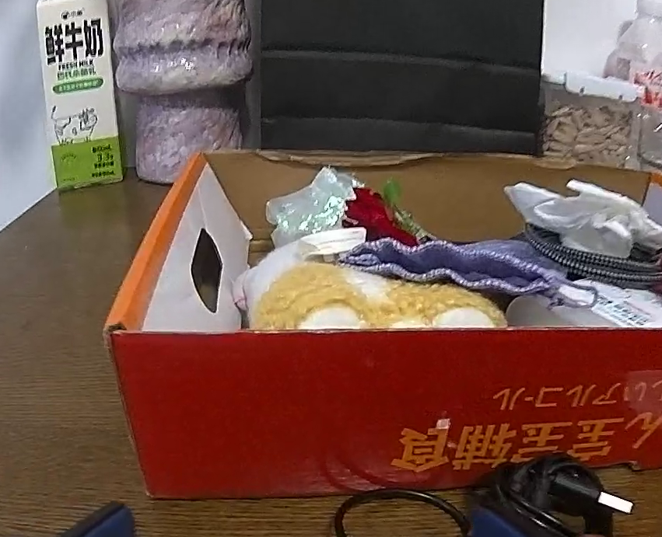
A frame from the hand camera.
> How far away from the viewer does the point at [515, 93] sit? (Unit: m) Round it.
I'd estimate 0.51 m.
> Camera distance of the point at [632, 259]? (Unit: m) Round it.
That's 0.27 m.
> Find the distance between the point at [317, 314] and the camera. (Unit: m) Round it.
The camera is 0.20 m from the point at [317, 314].
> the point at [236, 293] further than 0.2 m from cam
Yep.
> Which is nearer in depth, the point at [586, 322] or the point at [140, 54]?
Going with the point at [586, 322].
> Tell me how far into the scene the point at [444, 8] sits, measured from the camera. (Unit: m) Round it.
0.49 m.
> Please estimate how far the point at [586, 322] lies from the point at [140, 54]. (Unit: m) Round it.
Just about 0.45 m.
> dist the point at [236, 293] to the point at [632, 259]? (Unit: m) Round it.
Roughly 0.21 m in a straight line.
